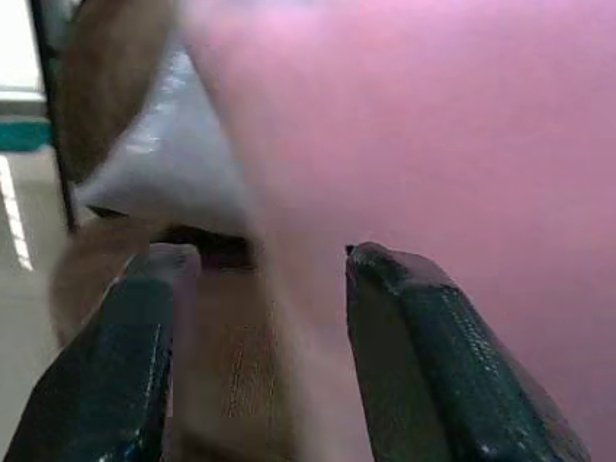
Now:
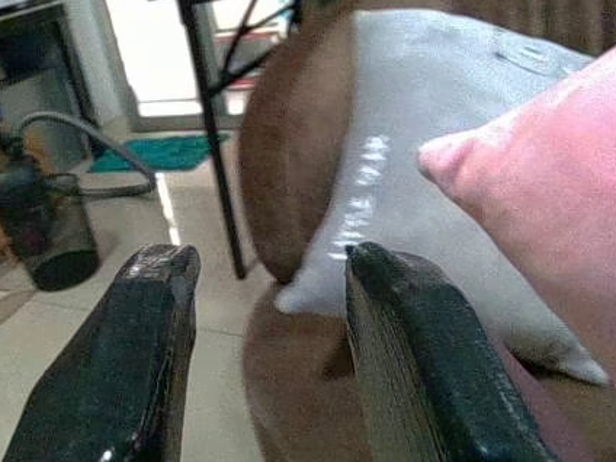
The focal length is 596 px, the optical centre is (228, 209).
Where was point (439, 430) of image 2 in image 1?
on the gripper
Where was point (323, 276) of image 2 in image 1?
[122, 170]
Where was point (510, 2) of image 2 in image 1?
out of view
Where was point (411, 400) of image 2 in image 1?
on the gripper
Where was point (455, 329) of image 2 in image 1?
on the gripper
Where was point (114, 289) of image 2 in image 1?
on the gripper
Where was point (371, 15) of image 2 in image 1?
out of view
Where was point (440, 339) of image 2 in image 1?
on the gripper
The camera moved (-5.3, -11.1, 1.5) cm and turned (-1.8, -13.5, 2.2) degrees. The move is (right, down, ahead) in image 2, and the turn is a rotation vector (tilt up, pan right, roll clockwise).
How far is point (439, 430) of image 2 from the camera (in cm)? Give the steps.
Match in image 1: it moves with the camera, so can't triangulate
Estimated depth ~ 6.0 cm
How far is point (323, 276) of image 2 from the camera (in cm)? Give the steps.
Match in image 1: (122, 170)
Lens distortion: small
With the camera's turn undone = (122, 170) rotated by (1.8, 13.5, -2.2) degrees = (262, 153)
Disparity in y = 153 - 276 = -123 px
Pixels from centre = 153 - 209 = -56 px
Depth = (focal length * move down - pixels from centre * move ahead) / disparity = (596 * (-11.1) - (-56) * 1.5) / (-123) = (-6615.6 - (-84)) / (-123) = -6531.6 / (-123) = 53.1 cm
